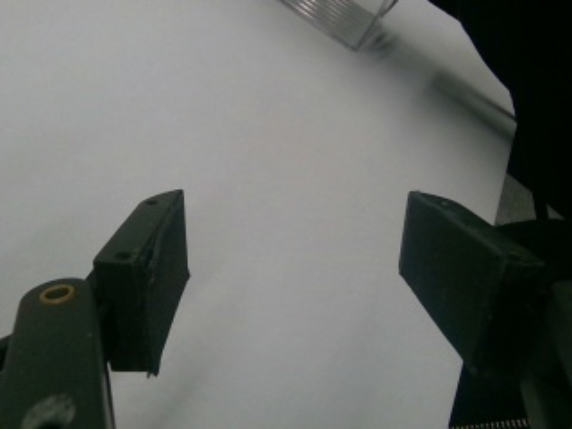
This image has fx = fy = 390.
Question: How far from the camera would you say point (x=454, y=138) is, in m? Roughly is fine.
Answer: 0.34

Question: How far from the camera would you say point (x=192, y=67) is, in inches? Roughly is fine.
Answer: 10

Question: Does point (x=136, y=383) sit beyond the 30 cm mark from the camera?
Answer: Nope.

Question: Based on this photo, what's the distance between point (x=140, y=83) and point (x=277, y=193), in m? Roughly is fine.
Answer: 0.11

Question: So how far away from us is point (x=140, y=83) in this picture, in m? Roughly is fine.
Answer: 0.22

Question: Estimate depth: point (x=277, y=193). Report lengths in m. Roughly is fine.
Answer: 0.22

